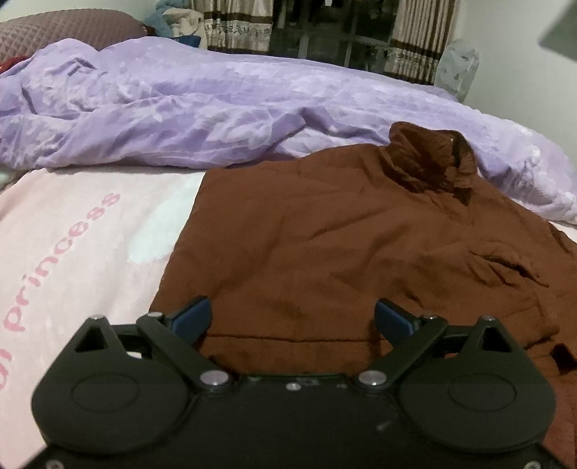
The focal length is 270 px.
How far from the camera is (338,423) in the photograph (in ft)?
0.148

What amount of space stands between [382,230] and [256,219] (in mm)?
103

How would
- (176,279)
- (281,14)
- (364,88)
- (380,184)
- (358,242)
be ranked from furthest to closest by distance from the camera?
(281,14), (364,88), (380,184), (358,242), (176,279)

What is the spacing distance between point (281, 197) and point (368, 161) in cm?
15.5

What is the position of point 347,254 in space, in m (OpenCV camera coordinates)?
(0.038, 0.015, 0.191)

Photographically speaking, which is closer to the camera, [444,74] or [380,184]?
[380,184]

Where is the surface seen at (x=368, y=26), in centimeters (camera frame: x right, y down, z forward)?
(92.9, -261.6, 254.3)

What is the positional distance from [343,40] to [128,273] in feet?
12.003

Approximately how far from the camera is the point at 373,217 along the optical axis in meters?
0.235

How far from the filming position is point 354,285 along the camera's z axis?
0.176 m

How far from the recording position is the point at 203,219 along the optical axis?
0.203m

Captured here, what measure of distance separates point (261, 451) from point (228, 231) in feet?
0.546

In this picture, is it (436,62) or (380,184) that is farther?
(436,62)

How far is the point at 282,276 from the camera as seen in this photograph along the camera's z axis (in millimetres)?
170

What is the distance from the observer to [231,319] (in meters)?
0.139

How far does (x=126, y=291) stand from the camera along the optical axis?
0.190 meters

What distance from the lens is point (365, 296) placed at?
170mm

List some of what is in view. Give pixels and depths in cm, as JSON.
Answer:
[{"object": "brown shirt", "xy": [324, 231], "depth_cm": 21.4}, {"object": "bed", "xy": [71, 231], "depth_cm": 22.6}]
